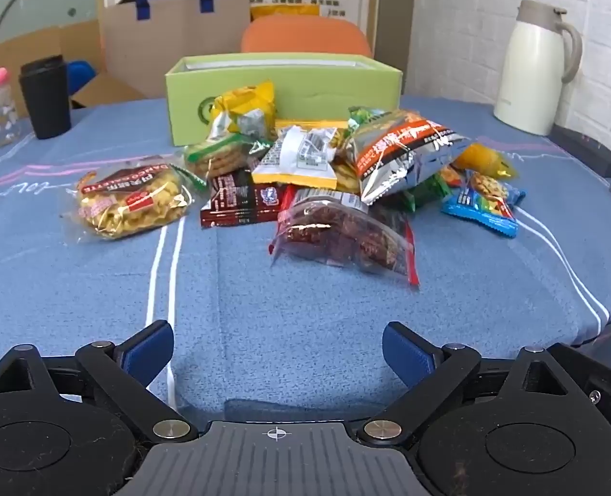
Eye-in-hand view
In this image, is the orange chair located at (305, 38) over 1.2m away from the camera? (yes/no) no
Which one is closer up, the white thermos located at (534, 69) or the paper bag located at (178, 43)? the white thermos
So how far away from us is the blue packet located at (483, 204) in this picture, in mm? 292mm
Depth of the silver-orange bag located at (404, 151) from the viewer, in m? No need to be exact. 0.24m
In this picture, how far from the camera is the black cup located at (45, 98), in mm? 399mm
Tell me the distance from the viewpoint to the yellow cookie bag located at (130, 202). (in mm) 248mm
